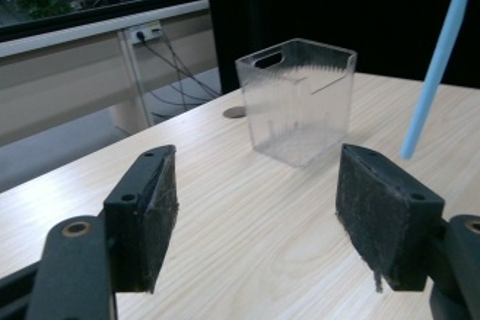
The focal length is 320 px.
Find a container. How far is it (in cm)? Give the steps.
Pixel: (312, 69)
Edge pixels: (244, 96), (349, 109)
Apparent span = √((349 − 244)² + (109 − 96)²) = 106 px
Real span ≈ 12.5 cm
Depth = focal length × real span ÷ apparent span = 320 × 12.5 ÷ 106 = 37.7 cm
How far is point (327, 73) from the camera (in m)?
0.382
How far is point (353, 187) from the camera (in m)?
0.093
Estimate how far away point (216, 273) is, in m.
0.248
